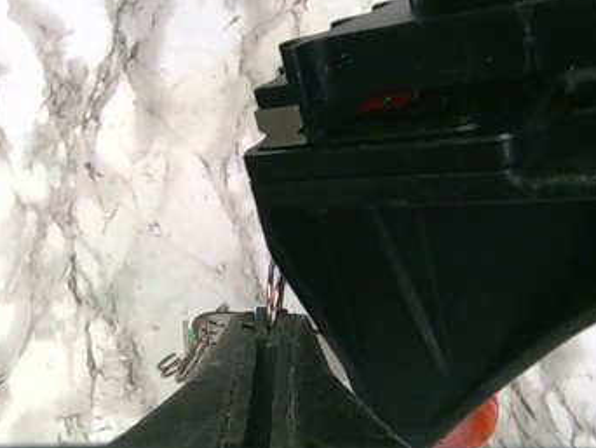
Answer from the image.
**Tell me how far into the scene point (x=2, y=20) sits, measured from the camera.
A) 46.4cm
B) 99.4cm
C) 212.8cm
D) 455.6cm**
A) 46.4cm

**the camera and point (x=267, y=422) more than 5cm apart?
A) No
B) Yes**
B) Yes

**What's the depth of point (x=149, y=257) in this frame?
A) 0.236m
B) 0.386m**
B) 0.386m

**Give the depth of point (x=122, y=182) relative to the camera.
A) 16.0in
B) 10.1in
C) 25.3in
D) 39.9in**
A) 16.0in

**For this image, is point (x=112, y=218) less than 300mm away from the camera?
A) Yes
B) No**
B) No

